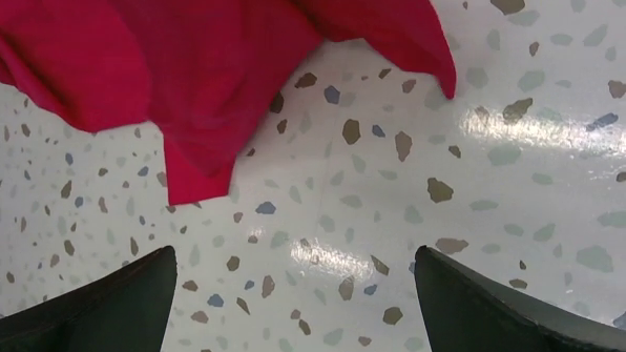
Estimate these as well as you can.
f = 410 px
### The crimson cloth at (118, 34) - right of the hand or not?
nope

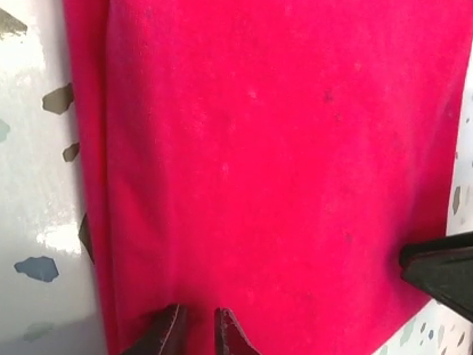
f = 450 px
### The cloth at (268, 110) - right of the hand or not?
yep

